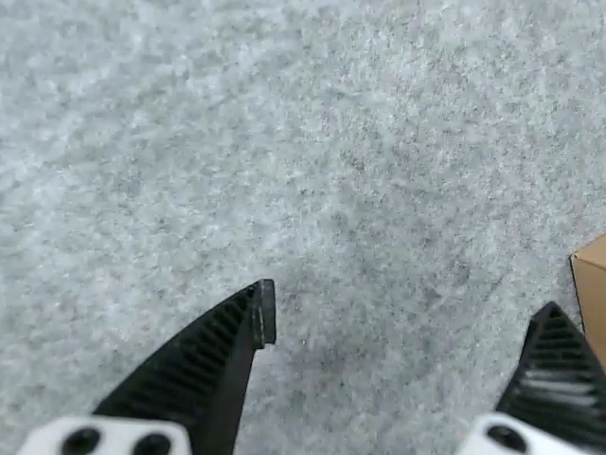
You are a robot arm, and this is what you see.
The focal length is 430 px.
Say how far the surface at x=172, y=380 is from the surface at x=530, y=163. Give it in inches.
6.7 in
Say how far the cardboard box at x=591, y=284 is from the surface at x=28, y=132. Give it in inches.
9.3 in
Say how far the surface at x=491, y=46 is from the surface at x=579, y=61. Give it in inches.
1.8 in
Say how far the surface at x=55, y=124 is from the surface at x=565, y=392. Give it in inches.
5.9 in
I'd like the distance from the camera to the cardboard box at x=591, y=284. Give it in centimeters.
20.0 cm
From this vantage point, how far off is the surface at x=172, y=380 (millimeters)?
90 mm
